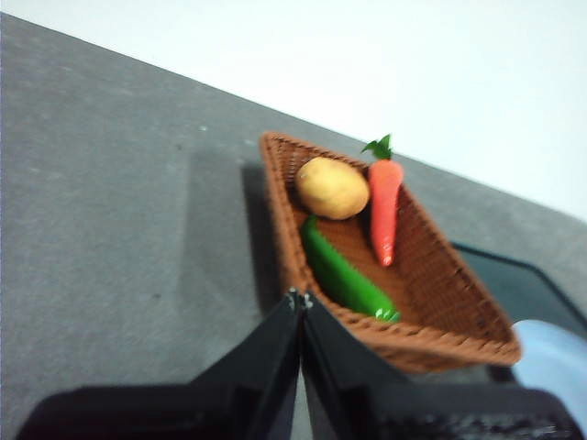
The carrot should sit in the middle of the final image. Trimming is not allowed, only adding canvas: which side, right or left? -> Right.
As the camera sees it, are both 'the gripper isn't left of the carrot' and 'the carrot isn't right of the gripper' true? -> No.
